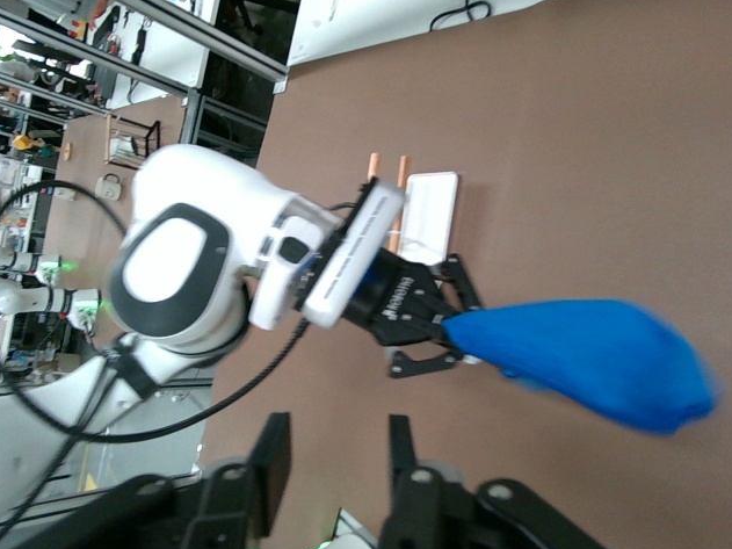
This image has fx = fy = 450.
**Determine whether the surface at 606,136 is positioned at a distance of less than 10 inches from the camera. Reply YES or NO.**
NO

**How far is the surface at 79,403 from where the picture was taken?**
Roughly 16.5 inches

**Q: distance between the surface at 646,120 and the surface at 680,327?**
Roughly 10.5 inches

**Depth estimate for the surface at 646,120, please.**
Roughly 22.5 inches

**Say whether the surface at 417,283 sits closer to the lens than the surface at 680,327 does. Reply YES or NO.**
YES

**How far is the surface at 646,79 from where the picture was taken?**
Roughly 22.8 inches

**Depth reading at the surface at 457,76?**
Roughly 31.6 inches

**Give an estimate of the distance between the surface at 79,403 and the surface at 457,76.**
Roughly 29.6 inches

